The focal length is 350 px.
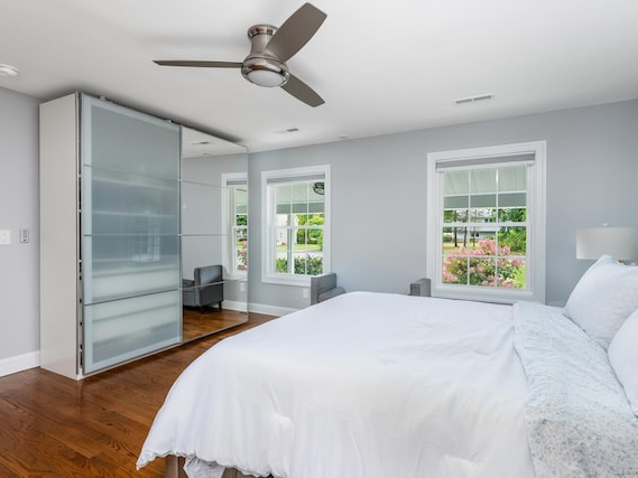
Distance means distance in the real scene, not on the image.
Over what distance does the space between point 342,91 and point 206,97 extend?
4.15ft

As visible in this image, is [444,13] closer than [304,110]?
Yes

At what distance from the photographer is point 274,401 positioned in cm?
143

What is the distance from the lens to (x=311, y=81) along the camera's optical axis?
2834 millimetres

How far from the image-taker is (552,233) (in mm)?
3422

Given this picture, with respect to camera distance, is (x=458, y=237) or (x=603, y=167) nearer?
(x=603, y=167)

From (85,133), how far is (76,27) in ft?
3.52

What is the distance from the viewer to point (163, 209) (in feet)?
12.1

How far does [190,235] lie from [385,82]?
103 inches

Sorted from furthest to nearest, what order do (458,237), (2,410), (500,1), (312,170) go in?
(312,170) > (458,237) > (2,410) > (500,1)

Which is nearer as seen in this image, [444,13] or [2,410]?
[444,13]

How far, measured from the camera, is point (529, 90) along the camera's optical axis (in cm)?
291

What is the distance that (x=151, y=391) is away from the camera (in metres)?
2.79

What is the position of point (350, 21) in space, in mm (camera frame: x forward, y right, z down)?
(2041, 188, -1289)

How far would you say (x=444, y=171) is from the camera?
4004mm

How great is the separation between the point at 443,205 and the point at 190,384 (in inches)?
133

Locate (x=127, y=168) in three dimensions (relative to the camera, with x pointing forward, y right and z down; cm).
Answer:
(335, -181, -67)

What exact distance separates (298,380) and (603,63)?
3.05 m

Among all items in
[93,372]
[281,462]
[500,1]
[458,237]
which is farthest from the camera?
[458,237]

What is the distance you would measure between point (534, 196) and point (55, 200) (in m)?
4.60

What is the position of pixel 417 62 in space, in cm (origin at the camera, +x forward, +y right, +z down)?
(249, 72, -129)

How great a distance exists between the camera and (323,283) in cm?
435

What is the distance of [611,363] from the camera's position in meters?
1.28
